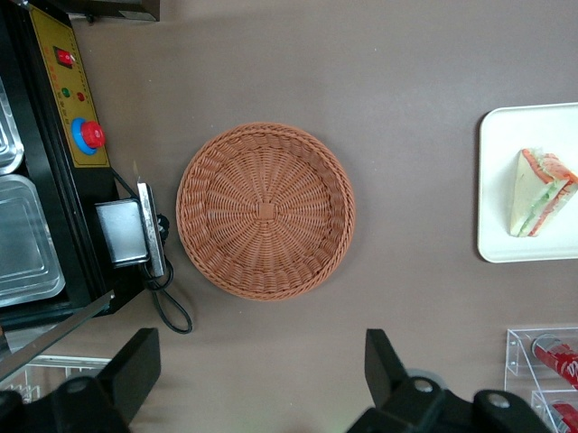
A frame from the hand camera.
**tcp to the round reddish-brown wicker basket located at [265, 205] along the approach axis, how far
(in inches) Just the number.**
17.7

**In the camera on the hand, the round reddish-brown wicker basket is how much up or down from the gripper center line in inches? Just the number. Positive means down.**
-0.2

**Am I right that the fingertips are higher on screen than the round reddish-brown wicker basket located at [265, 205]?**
no

